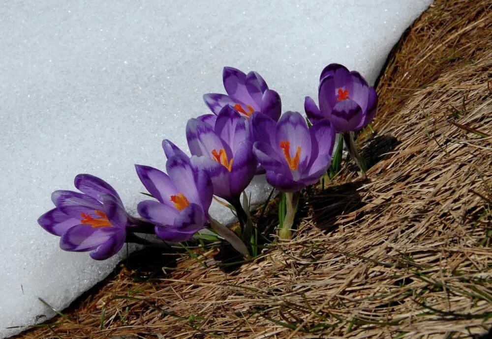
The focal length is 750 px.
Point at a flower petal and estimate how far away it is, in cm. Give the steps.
Position in the image: (242, 168)
Endpoints: (236, 195), (248, 141)
Size in the image = √((248 - 236)² + (195 - 141)²) = 55 px
Actual size ≈ 3.0 cm
Distance from the camera = focal length · actual size / size in the image = 750 · 3.0 / 55 = 40.9 cm
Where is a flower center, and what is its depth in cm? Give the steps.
Position in the image: (96, 220)
Endpoints: (80, 215), (110, 223)
Size in the image = √((110 - 80)² + (223 - 215)²) = 31 px
Actual size ≈ 1.8 cm
Distance from the camera = focal length · actual size / size in the image = 750 · 1.8 / 31 = 43.5 cm
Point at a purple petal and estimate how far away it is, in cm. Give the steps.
Position in the image: (293, 136)
Endpoints: (285, 112), (304, 163)
Size in the image = √((304 - 285)² + (163 - 112)²) = 54 px
Actual size ≈ 3.1 cm
Distance from the camera = focal length · actual size / size in the image = 750 · 3.1 / 54 = 43.1 cm
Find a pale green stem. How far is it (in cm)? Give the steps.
Position in the image: (289, 215)
Endpoints: (284, 239), (294, 192)
Size in the image = √((294 - 284)² + (239 - 192)²) = 48 px
Actual size ≈ 2.9 cm
Distance from the camera = focal length · actual size / size in the image = 750 · 2.9 / 48 = 45.3 cm
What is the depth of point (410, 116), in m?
0.51
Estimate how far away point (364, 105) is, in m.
0.45
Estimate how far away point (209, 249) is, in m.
0.47
